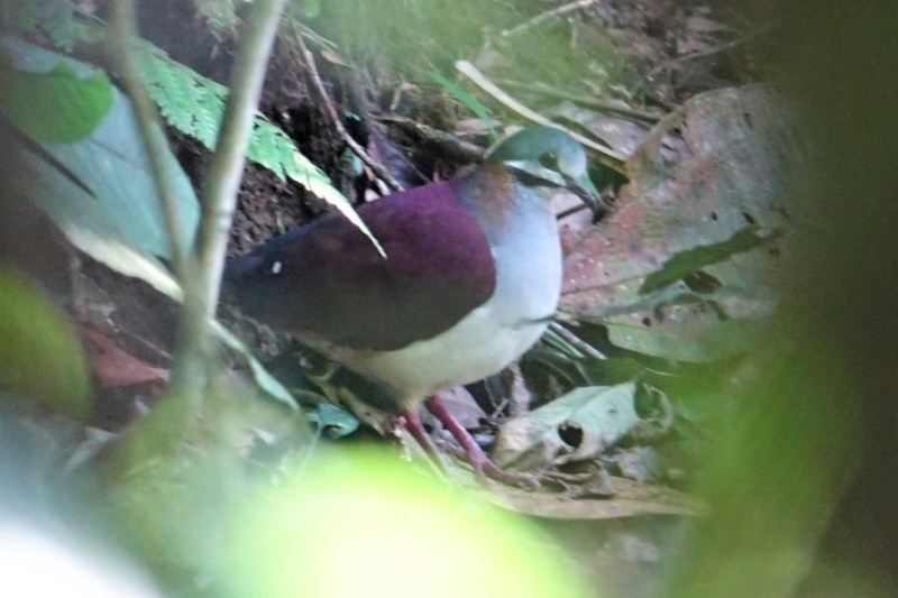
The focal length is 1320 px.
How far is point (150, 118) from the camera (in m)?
0.70
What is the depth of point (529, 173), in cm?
78.9
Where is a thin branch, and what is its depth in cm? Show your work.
Location: (340, 122)
Opposite edges: (296, 31), (386, 190)
Apparent span = sqrt((386 - 296)^2 + (190 - 31)^2) = 183 px
Real span: about 10.6 cm
Distance = focal length * real span / apparent span = 1320 * 10.6 / 183 = 76.5 cm
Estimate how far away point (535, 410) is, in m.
0.80
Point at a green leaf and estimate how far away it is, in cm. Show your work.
Location: (205, 119)
Opposite edges: (140, 47), (383, 251)
Apparent span = sqrt((383 - 140)^2 + (251 - 47)^2) = 317 px
Real span: about 17.2 cm
Distance = focal length * real span / apparent span = 1320 * 17.2 / 317 = 71.6 cm
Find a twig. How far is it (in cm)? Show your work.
Location: (539, 119)
Opposite edges: (456, 65), (624, 168)
Apparent span = sqrt((624 - 456)^2 + (168 - 65)^2) = 197 px
Real span: about 11.8 cm
Distance = focal length * real span / apparent span = 1320 * 11.8 / 197 = 79.1 cm
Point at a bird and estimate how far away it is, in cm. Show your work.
Location: (427, 278)
Opposite edges: (295, 336), (598, 201)
Apparent span = sqrt((598 - 295)^2 + (336 - 201)^2) = 332 px
Real span: about 19.6 cm
Distance = focal length * real span / apparent span = 1320 * 19.6 / 332 = 77.9 cm
